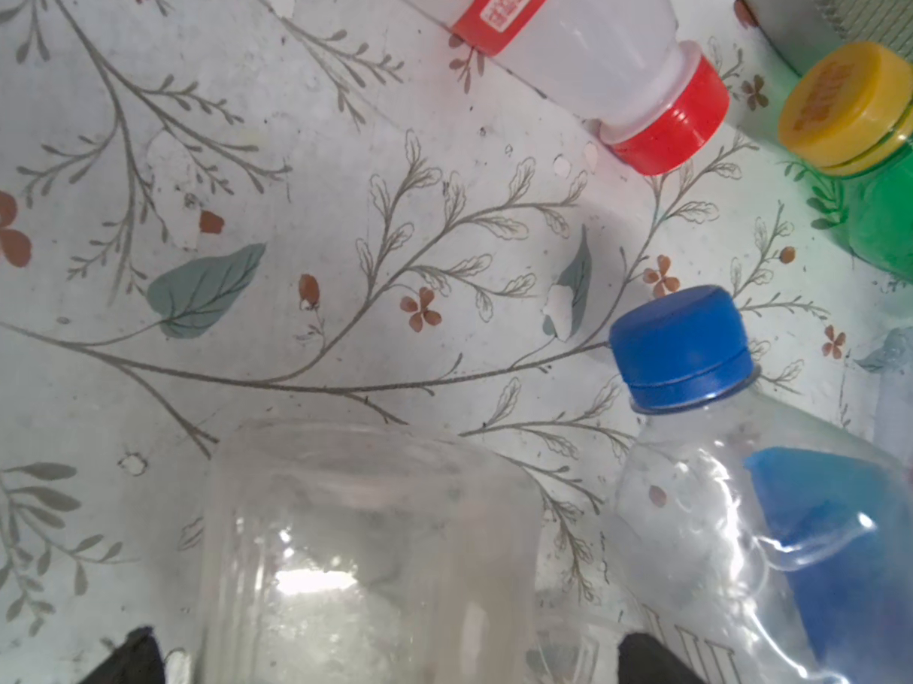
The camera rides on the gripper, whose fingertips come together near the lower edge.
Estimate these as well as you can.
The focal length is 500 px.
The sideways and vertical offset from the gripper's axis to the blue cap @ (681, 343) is 6.8 cm to the right and 3.9 cm up.
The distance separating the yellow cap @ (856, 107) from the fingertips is 17.8 cm.
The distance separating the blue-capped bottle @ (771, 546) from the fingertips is 8.7 cm.
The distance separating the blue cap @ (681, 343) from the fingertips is 9.3 cm.
